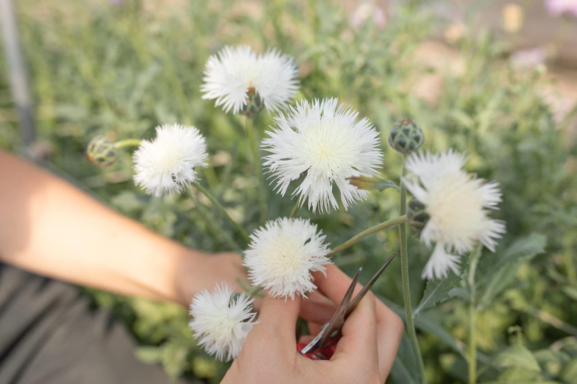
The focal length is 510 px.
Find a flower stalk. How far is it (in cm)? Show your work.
Location: (257, 168)
Edges: (247, 116), (265, 221)
Size in pixels = √((265 - 247)² + (221 - 116)²) = 107 px
Physical size ≈ 5.7 cm
Distance = focal length · physical size / size in pixels = 510 · 5.7 / 107 = 27.2 cm
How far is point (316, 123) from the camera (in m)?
0.220
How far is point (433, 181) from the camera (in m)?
0.186
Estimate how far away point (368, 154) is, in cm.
22.0
